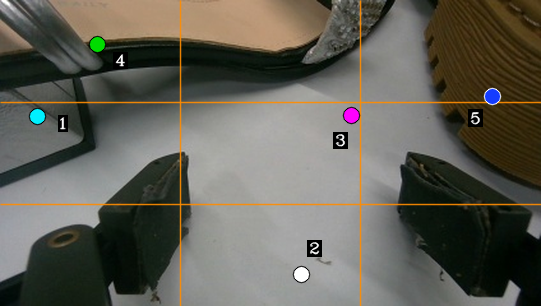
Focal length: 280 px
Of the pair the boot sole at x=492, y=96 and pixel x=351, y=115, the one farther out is pixel x=351, y=115.
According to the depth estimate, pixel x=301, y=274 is 0.090 m from the camera.
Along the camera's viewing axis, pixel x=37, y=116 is 0.095 m out.
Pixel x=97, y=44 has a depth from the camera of 0.090 m.
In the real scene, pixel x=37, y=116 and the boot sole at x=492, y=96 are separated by 0.158 m, point to point.
